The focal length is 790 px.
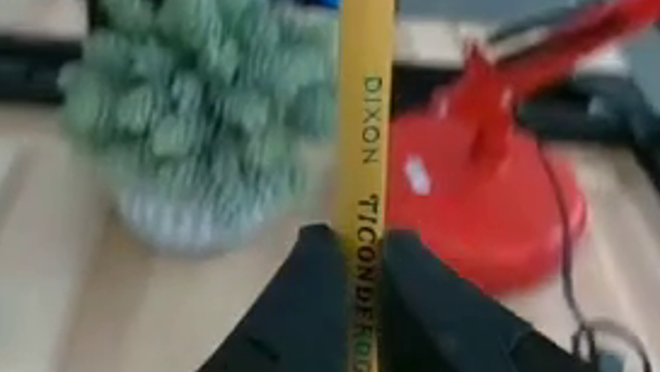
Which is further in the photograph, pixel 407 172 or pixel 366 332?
pixel 407 172

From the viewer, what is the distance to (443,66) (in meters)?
0.594

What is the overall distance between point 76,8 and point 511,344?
625 mm

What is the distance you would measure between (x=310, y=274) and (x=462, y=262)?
1.135ft

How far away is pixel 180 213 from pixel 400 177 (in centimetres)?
13.6

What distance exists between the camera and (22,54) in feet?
1.786

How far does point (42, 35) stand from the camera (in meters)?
0.566

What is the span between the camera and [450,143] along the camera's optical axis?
0.496 meters

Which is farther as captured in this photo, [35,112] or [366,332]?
[35,112]

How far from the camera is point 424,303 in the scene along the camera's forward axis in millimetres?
84

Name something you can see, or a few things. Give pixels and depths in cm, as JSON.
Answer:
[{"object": "pencil", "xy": [371, 88], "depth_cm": 10.4}]

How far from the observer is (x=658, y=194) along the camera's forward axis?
20.50 inches

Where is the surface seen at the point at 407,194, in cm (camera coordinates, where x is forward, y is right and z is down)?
(45.5, 4.4, 0.4)

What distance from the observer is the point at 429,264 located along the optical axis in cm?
9.4

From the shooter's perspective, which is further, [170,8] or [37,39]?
[37,39]

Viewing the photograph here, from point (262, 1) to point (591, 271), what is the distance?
0.792 ft

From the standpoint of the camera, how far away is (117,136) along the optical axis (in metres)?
0.364

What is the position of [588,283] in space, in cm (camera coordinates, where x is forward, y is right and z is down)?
(44.9, 14.4, 5.4)
